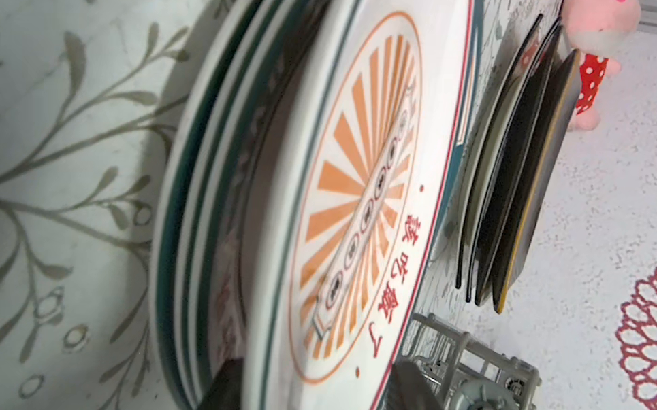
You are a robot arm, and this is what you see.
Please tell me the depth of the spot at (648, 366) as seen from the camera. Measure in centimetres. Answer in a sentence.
The camera is separated from the spot at (648, 366) by 59 cm.
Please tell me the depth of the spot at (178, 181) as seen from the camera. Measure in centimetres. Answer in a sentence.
The camera is separated from the spot at (178, 181) by 9 cm.
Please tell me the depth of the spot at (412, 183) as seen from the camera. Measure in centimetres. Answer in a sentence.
The camera is separated from the spot at (412, 183) by 21 cm.
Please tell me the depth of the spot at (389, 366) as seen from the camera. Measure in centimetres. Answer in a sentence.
The camera is separated from the spot at (389, 366) by 20 cm.
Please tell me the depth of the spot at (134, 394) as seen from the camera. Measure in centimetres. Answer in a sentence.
The camera is separated from the spot at (134, 394) by 14 cm.
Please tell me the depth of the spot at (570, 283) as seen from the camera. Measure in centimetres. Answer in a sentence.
The camera is separated from the spot at (570, 283) by 64 cm.
